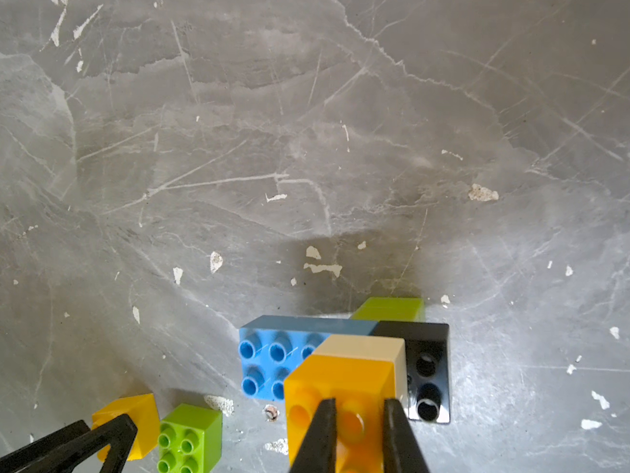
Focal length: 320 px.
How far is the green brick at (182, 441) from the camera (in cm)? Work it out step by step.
True span: about 3.9 cm
Endpoints: (158, 440), (221, 444)
Span in the image = sqrt((221 - 158)^2 + (444 - 440)^2) = 63 px
Distance from the camera = focal length * true span / span in the image = 320 * 3.9 / 63 = 19.8 cm
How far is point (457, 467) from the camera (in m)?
0.185
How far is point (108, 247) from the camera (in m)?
0.216
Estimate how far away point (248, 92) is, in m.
0.191
